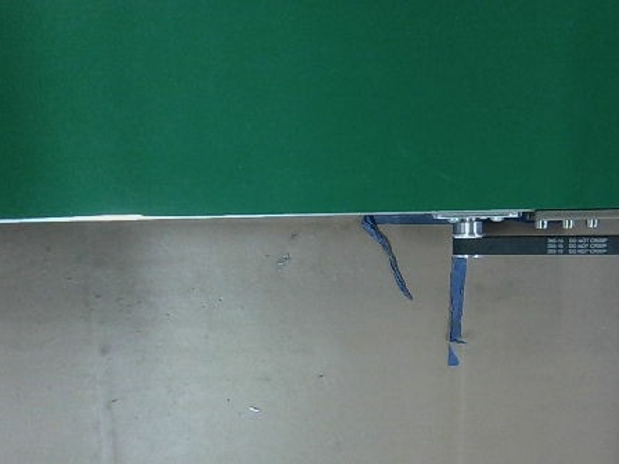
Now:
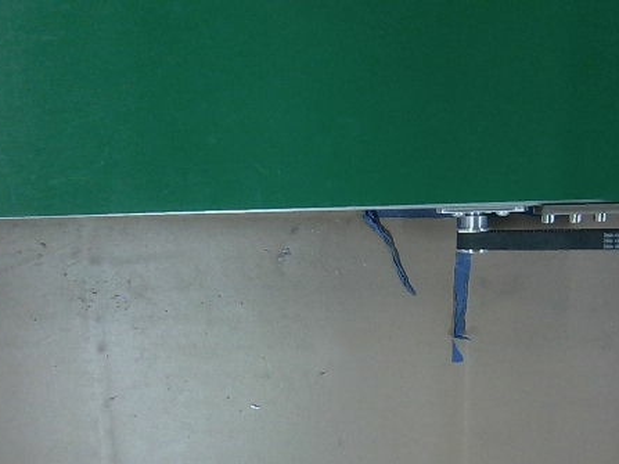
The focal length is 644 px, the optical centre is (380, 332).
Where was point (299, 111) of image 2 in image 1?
[300, 119]
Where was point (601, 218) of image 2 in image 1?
[593, 224]
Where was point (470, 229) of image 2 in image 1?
[465, 234]
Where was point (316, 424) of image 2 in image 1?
[314, 426]
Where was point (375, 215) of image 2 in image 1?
[374, 221]
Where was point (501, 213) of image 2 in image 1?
[496, 219]
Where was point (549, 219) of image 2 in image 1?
[542, 225]
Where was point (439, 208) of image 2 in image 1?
[437, 214]
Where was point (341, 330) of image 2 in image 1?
[339, 333]
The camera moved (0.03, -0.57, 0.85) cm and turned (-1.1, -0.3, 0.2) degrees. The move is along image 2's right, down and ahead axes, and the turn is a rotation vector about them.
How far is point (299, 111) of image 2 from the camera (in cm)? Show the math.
In image 1: (300, 119)
Lens distortion: small
Without the rotation = (300, 119) rotated by (1.1, 0.3, -0.2) degrees = (302, 106)
Disparity in y = 106 - 111 = -5 px, too small to triangulate
Estimated depth ~ 33.8 cm
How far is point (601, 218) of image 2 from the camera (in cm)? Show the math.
In image 1: (593, 224)
Lens distortion: small
Without the rotation = (593, 224) rotated by (1.1, 0.3, -0.2) degrees = (597, 210)
Disparity in y = 210 - 218 = -8 px, too small to triangulate
Estimated depth ~ 34.7 cm
